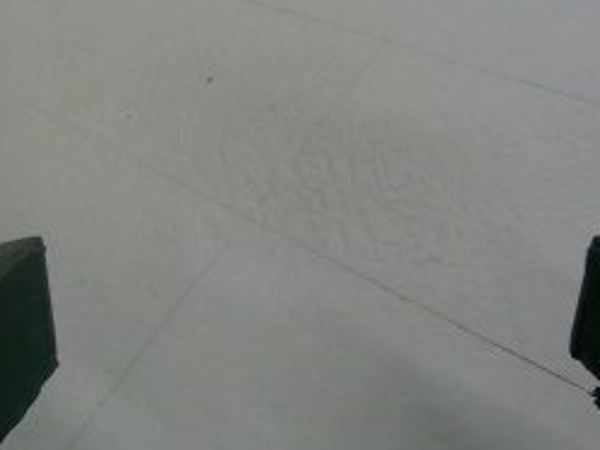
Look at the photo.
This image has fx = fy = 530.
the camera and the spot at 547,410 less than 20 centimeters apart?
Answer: Yes
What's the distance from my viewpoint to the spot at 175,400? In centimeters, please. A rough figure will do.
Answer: Depth: 14 centimeters.
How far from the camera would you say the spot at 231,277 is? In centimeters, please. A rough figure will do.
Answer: Close to 16 centimeters.
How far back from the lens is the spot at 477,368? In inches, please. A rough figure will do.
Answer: 6 inches or so.
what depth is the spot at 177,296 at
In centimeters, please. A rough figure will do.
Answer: The spot at 177,296 sits about 16 centimeters away.
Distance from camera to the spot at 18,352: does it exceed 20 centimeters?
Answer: No
